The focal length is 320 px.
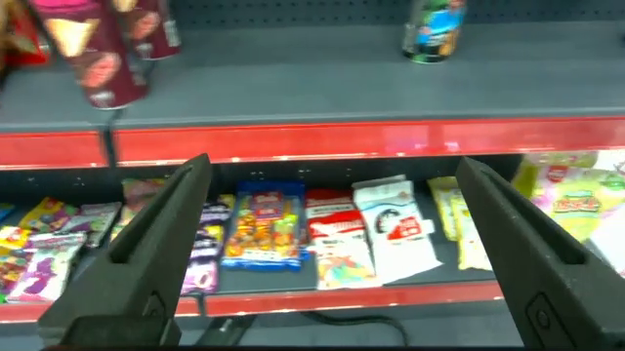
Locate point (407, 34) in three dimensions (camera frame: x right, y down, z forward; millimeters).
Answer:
(135, -211, 458)

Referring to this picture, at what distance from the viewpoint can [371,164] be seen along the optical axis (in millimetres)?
800

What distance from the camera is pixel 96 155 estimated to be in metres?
0.35

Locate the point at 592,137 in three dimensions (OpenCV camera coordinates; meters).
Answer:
(0.319, -0.050, 0.366)

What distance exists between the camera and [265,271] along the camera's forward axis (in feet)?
2.17

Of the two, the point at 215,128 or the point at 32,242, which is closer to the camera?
the point at 215,128

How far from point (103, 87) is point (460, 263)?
0.70 m

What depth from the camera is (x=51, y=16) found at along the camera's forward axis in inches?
11.97

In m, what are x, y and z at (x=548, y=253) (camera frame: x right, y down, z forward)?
(0.060, 0.018, 0.082)

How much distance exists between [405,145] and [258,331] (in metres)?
0.82

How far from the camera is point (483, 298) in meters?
0.69

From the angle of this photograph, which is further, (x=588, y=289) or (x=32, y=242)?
(x=32, y=242)

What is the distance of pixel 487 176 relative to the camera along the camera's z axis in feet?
0.38

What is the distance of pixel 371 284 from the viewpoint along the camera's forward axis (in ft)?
2.13

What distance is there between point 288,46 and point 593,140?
1.369 ft

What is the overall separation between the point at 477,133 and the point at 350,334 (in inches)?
31.11

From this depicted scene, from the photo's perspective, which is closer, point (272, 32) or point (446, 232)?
point (272, 32)

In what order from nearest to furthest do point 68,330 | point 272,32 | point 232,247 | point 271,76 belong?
point 68,330, point 271,76, point 272,32, point 232,247

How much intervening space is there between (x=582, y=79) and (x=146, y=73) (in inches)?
22.74

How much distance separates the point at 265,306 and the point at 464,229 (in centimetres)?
46.4

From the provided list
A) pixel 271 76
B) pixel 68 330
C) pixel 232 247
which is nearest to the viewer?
pixel 68 330

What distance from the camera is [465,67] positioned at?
0.44 m

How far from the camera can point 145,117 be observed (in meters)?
0.35
